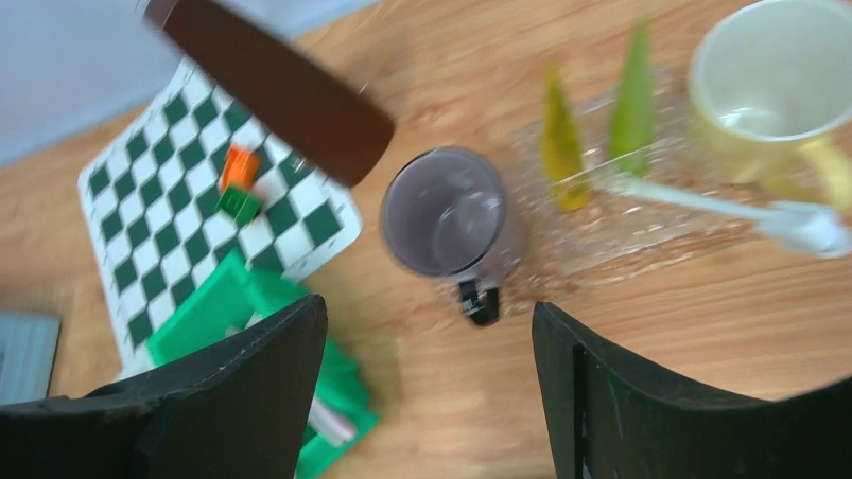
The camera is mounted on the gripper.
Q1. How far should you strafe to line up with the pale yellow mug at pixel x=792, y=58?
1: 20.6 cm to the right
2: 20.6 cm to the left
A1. 1

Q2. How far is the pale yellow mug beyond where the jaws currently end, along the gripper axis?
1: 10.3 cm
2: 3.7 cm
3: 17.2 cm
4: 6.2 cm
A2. 3

